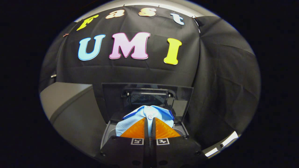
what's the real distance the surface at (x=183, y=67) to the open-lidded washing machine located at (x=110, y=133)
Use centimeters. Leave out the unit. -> 84.1
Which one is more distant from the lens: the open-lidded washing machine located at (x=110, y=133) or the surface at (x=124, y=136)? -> open-lidded washing machine located at (x=110, y=133)
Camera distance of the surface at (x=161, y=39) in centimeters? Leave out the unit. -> 57.7
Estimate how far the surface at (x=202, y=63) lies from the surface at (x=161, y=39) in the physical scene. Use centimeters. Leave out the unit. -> 50.2
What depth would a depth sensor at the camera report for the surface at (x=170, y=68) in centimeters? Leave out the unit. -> 69.2
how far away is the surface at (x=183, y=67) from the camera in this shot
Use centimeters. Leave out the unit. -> 70.4
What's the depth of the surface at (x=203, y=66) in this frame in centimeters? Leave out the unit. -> 63.6
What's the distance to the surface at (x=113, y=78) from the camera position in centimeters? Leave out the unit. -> 63.3
